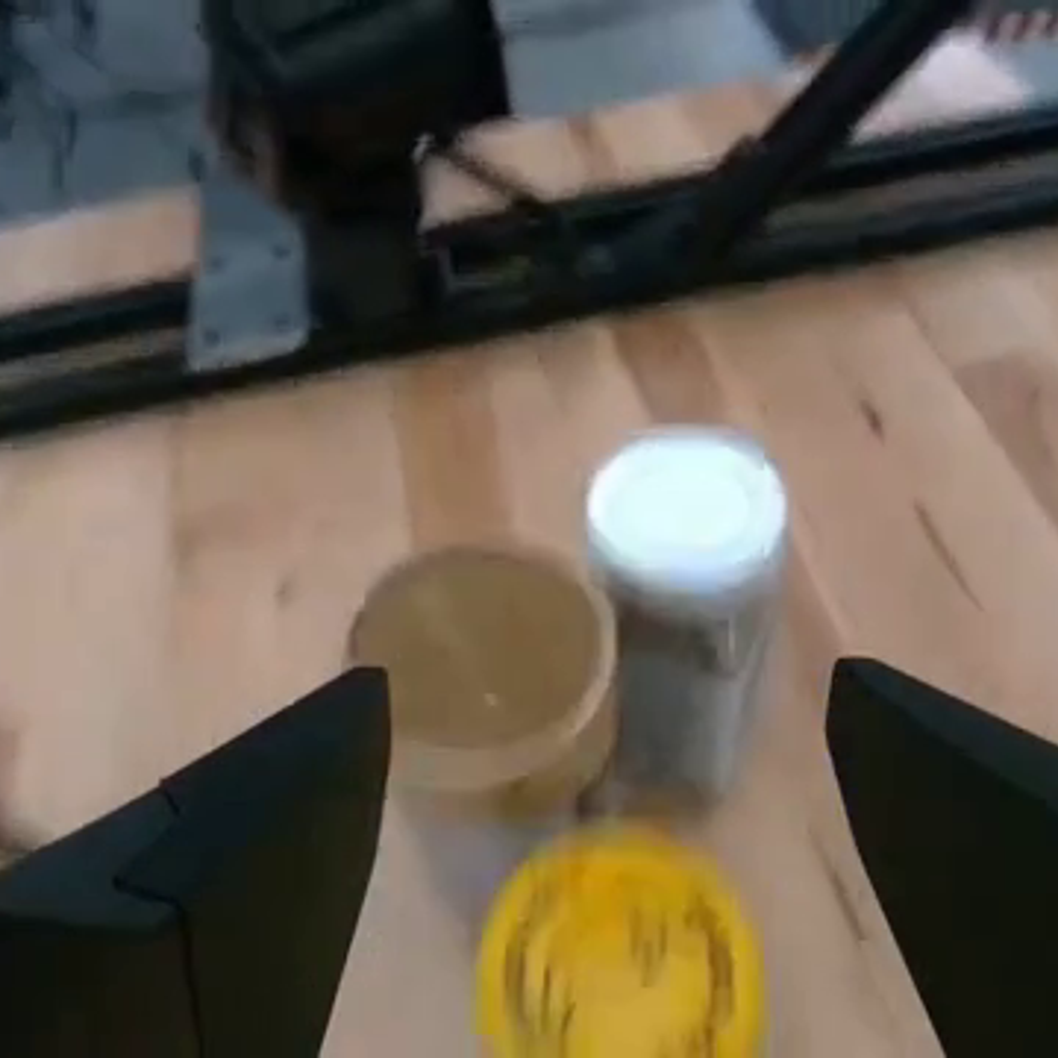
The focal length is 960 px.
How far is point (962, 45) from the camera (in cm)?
54.5
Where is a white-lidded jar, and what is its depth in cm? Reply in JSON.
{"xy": [689, 509], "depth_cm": 21.3}
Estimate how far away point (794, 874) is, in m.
0.266
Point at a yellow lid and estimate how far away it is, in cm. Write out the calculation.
Location: (618, 959)
Edges: (483, 943), (753, 943)
Span in pixels = 753 - 483 = 270 px
True span ≈ 4.5 cm
Depth = focal length × true span / span in pixels = 960 × 4.5 / 270 = 16.0 cm
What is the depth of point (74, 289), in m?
0.476
